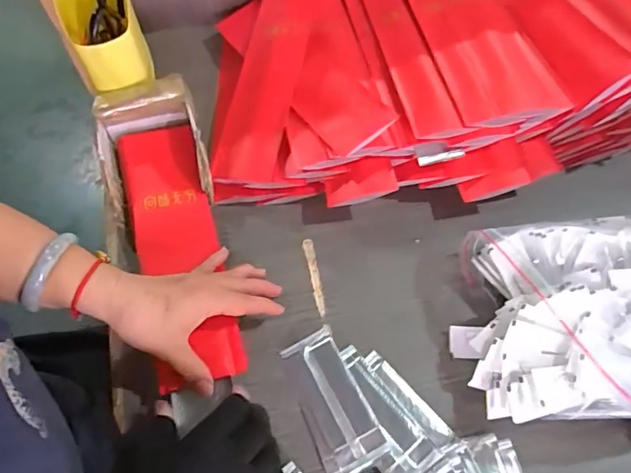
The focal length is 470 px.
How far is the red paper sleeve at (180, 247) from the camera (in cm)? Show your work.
Endpoints: (168, 126), (216, 379)
Actual span ≈ 26.0 cm
Span in the image = √((216 - 168)² + (379 - 126)²) = 258 px
Distance = focal length × actual span / span in the image = 470 × 26.0 / 258 = 47.4 cm
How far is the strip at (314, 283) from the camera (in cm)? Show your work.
Endpoints: (306, 238), (324, 318)
Actual span ≈ 8.6 cm
Span in the image = √((324 - 306)² + (318 - 238)²) = 82 px
Distance = focal length × actual span / span in the image = 470 × 8.6 / 82 = 49.3 cm
